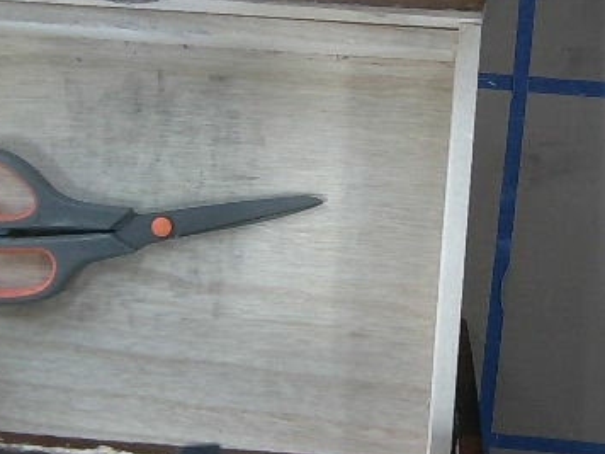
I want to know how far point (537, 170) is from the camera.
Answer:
Approx. 48.2cm
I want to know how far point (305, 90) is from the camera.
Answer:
Approx. 37.9cm
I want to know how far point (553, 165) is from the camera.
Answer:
Approx. 48.0cm
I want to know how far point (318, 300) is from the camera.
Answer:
Approx. 38.9cm
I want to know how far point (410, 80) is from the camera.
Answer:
Approx. 36.9cm
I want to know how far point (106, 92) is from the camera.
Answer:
Approx. 40.0cm
